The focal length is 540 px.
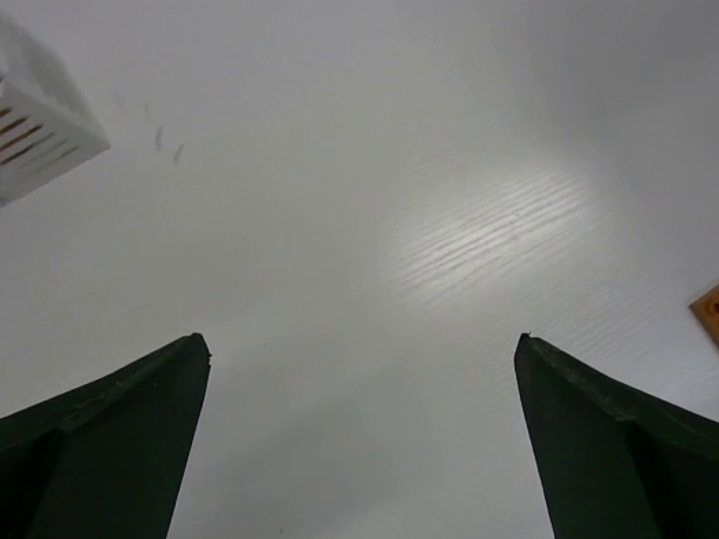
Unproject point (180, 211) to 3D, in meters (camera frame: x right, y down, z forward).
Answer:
(-0.120, -0.039, 0.367)

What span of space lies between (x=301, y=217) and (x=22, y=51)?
180mm

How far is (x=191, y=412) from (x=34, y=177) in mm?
290

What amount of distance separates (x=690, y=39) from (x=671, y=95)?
0.142ft

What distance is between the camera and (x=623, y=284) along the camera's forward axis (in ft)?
1.164

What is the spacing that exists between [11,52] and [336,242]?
204mm

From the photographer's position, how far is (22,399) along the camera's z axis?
360mm

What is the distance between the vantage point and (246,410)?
356 millimetres

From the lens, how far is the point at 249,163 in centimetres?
36.8

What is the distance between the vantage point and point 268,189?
14.41 inches

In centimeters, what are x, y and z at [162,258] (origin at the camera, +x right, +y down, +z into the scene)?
(-13.1, -0.7, 36.5)

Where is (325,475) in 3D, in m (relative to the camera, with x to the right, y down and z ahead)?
(-0.022, 0.135, 0.351)

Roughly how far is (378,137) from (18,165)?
224 mm

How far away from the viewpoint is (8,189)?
1.159 ft

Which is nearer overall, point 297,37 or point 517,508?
point 517,508

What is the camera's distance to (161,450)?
120 mm

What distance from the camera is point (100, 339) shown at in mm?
362

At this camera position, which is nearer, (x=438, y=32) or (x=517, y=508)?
(x=517, y=508)

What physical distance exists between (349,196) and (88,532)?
0.291 metres

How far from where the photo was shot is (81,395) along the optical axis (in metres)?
0.101
